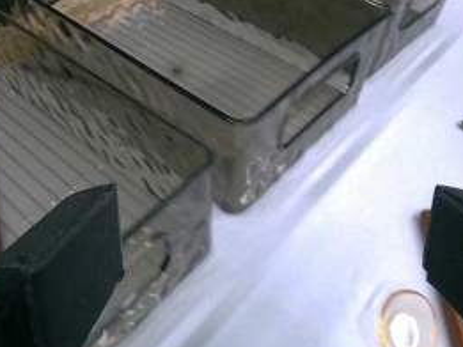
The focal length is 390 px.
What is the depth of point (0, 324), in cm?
6.0
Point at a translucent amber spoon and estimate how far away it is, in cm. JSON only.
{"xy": [407, 326], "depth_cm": 19.8}
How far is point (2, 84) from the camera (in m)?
0.29
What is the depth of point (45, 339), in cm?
6.6
